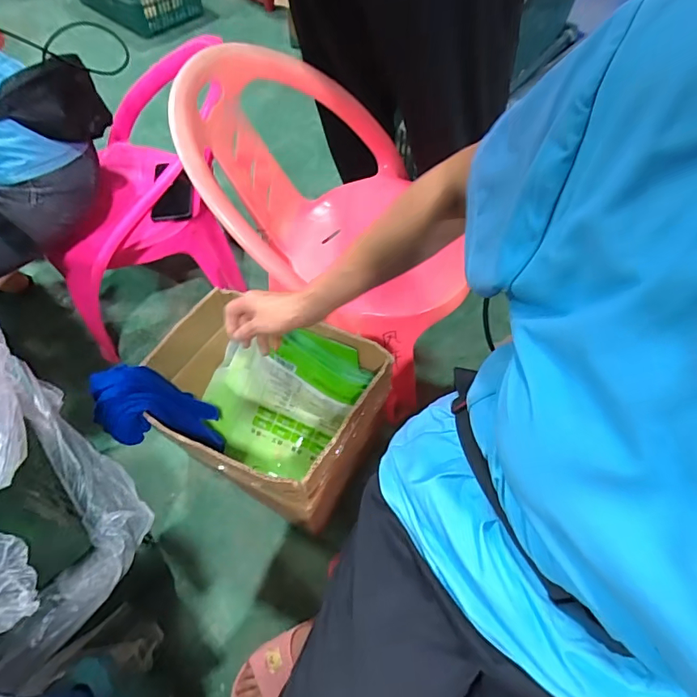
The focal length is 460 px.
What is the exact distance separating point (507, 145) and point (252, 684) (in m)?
0.821

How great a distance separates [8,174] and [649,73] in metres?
0.800

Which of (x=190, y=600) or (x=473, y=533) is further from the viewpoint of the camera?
(x=190, y=600)

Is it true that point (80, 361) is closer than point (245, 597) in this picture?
No

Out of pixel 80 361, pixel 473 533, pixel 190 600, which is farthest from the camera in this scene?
pixel 80 361

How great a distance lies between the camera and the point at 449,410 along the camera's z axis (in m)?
0.439

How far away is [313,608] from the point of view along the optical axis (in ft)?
2.658

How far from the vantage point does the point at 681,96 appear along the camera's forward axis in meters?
0.159

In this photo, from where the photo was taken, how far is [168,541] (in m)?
0.857

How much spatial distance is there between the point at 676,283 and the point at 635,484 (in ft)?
0.279

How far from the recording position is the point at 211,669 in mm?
763

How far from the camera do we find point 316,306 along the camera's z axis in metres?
0.525

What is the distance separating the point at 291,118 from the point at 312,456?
1.060 metres

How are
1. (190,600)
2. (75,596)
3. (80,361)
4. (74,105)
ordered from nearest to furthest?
(75,596) < (74,105) < (190,600) < (80,361)

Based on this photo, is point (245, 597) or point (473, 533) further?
point (245, 597)

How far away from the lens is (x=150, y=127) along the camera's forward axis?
143.0 centimetres

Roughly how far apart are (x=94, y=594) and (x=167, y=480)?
368 mm

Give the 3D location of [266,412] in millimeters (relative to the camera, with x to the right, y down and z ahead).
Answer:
(-159, 122, 901)

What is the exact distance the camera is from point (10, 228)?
67.2cm

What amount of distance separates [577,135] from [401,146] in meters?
1.093

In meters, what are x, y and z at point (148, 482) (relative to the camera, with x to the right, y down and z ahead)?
(-0.382, 0.252, 0.896)

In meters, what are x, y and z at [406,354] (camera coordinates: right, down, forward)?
(0.107, 0.010, 0.833)

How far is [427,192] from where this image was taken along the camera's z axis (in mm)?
419
